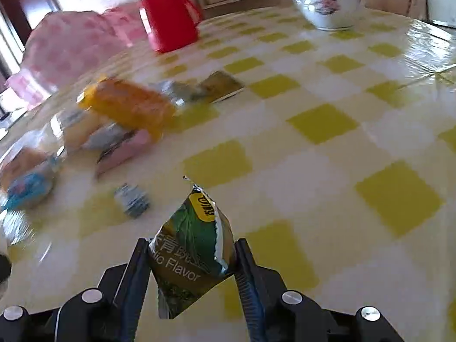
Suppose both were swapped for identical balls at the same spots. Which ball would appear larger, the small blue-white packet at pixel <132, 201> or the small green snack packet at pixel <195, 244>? the small green snack packet
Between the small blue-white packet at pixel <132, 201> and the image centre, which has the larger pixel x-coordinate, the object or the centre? the centre
